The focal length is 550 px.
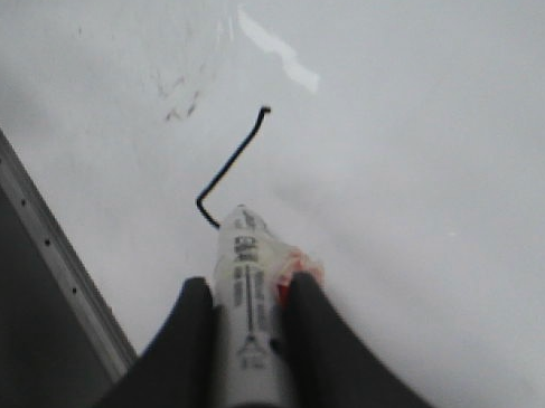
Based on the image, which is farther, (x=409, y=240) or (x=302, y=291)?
(x=409, y=240)

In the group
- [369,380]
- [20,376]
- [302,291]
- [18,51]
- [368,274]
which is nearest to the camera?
[369,380]

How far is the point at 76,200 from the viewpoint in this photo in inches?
11.35

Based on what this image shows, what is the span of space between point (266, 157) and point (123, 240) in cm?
9.2

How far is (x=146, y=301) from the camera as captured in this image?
0.861ft

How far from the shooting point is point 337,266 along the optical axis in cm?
21.0

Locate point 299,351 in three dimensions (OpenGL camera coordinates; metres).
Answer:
(0.004, -0.024, -0.090)

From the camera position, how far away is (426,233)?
19.2 centimetres

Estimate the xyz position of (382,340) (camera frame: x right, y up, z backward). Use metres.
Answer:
(0.039, -0.049, -0.202)

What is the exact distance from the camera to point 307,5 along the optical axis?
214mm

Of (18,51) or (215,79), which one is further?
(18,51)

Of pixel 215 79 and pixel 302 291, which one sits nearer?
pixel 302 291

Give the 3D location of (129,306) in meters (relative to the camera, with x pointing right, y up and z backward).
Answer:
(-0.070, -0.050, -0.268)

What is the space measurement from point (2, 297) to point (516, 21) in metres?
1.228

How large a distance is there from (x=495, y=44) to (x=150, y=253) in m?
0.171

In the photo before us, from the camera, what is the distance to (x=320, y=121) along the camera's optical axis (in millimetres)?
212

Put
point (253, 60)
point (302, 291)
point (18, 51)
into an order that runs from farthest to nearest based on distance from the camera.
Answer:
1. point (18, 51)
2. point (253, 60)
3. point (302, 291)

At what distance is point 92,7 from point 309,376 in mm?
255

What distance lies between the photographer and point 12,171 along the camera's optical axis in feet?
1.033

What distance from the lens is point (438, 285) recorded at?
0.191 m

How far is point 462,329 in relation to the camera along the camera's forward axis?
0.187 m

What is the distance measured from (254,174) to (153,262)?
0.070 meters

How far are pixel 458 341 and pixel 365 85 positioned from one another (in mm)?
94
